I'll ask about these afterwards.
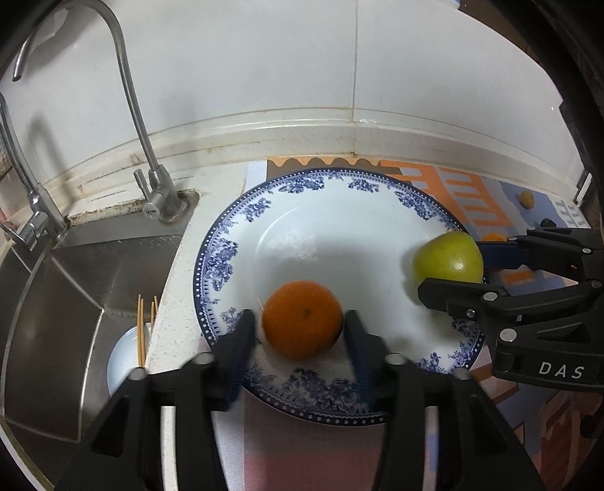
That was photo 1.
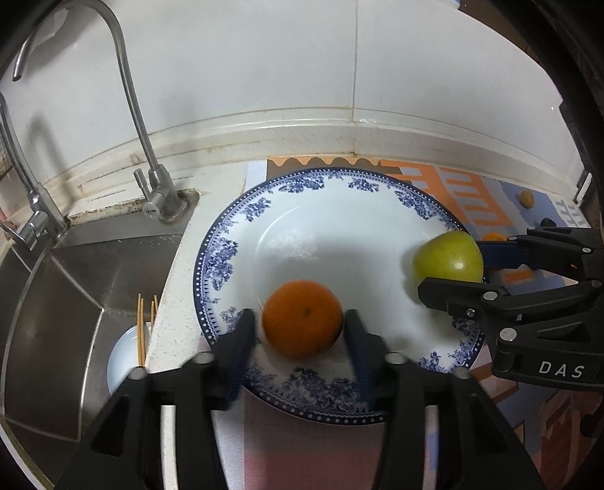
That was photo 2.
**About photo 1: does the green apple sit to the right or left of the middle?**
right

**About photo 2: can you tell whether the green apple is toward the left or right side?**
right

